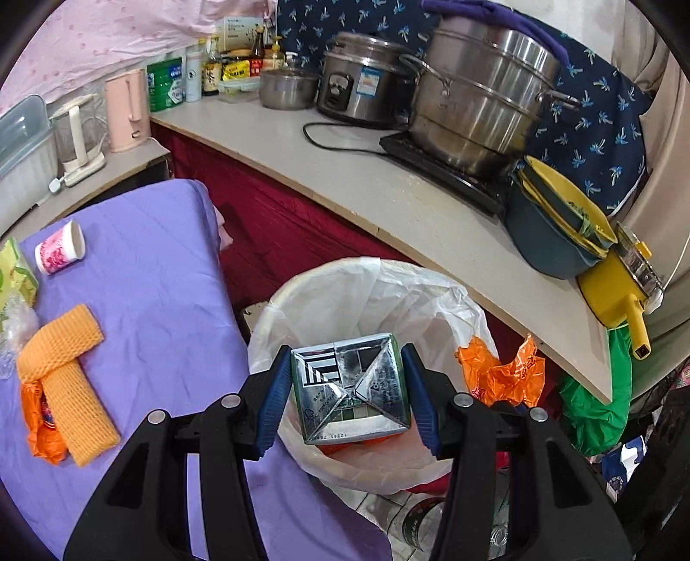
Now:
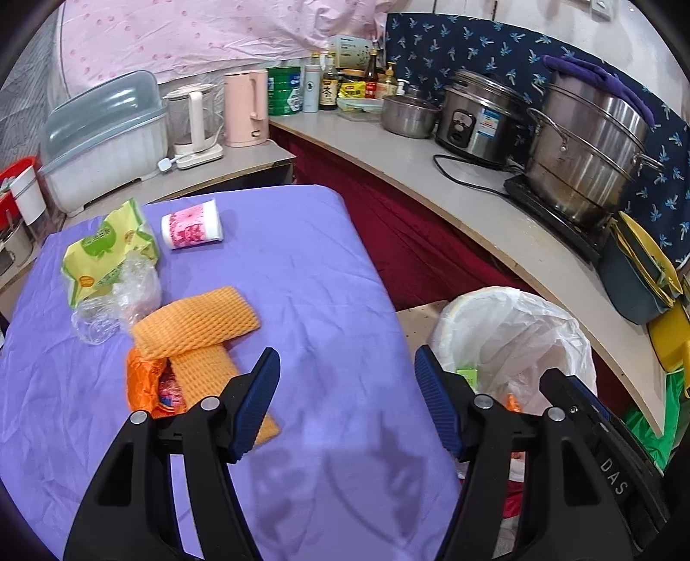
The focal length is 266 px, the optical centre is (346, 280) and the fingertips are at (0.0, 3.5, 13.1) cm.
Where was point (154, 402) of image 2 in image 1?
[39, 420]
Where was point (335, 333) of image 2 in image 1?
[163, 336]
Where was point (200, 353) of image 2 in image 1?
[58, 372]
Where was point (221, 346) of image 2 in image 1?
[75, 363]
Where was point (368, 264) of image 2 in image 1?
[206, 258]
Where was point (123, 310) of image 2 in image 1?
[11, 343]
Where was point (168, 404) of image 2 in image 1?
[50, 421]
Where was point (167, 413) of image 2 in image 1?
[50, 428]
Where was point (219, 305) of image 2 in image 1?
[70, 325]
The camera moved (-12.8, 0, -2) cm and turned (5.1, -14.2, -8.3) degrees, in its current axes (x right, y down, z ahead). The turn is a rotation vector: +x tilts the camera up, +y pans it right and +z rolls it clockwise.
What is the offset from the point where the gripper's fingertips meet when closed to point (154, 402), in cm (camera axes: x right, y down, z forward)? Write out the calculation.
Match in image 1: (39, 420)
Lens distortion: too large to triangulate
Estimated depth ≈ 17.1 cm
Right of the camera ≈ -17.0 cm
Down from the camera ≈ 10.8 cm
From the fingertips = (right, down, depth) − fingertips = (-17.0, 10.8, 17.1) − (0.0, 3.5, 13.1) = (-17.0, 7.3, 4.0) cm
Between the fingers? no
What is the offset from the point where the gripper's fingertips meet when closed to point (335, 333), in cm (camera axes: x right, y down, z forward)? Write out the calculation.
Match in image 1: (163, 336)
Lens distortion: too large to triangulate
Estimated depth ≈ 28.3 cm
Right of the camera ≈ -1.2 cm
Down from the camera ≈ 5.8 cm
From the fingertips = (right, down, depth) − fingertips = (-1.2, 5.8, 28.3) − (0.0, 3.5, 13.1) = (-1.2, 2.3, 15.2) cm
Between the fingers? no
